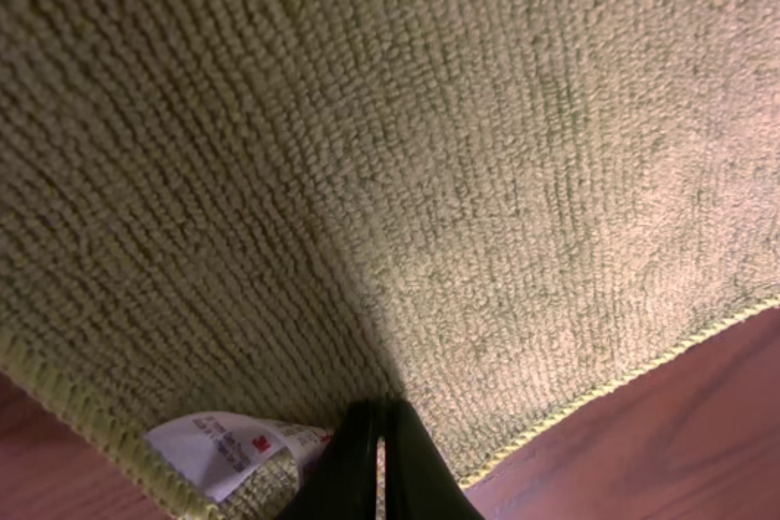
Looking at the image, the cloth at (287,203) is positioned relative to the small white tag at (215,445) in this vertical direction: up.
To avoid the small white tag at (215,445), the gripper should sidestep right.
With respect to the cloth at (287,203), the fingertips show up on the right side of the frame.
